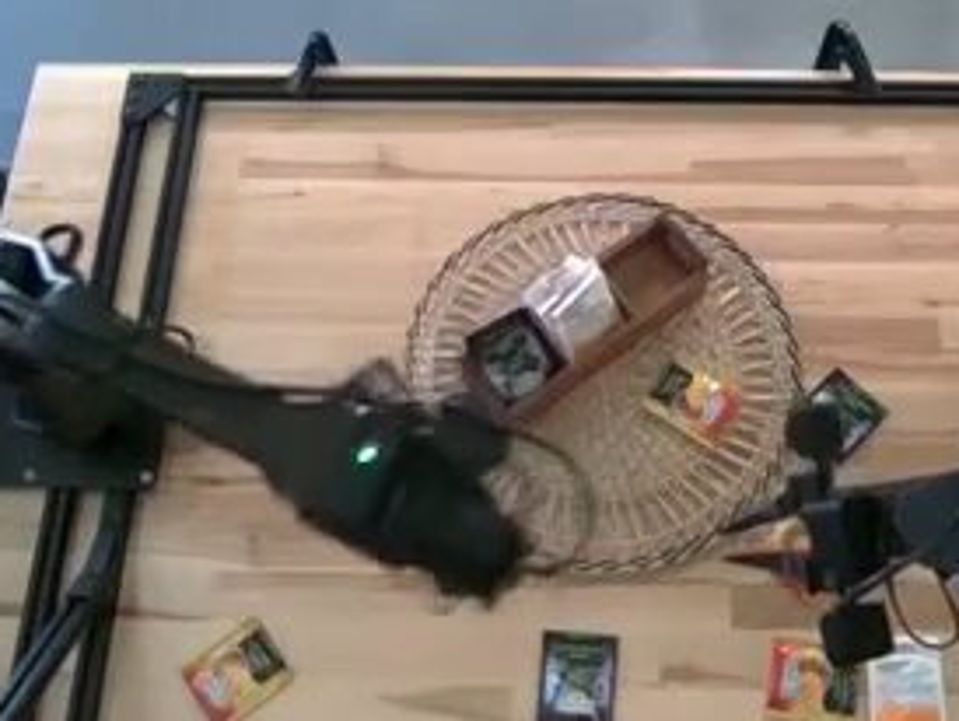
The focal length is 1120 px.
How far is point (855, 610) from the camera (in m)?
0.80
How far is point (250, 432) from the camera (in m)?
0.65
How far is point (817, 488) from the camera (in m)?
0.82
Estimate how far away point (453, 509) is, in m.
0.71
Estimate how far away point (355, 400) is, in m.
0.83
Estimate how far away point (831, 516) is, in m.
0.76
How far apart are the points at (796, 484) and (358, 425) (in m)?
0.35
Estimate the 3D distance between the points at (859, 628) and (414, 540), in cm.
33.2
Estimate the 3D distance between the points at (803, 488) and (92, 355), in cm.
50.0
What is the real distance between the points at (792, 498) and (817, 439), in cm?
4.8
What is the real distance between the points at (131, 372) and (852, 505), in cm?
47.5
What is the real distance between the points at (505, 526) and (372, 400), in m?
0.17
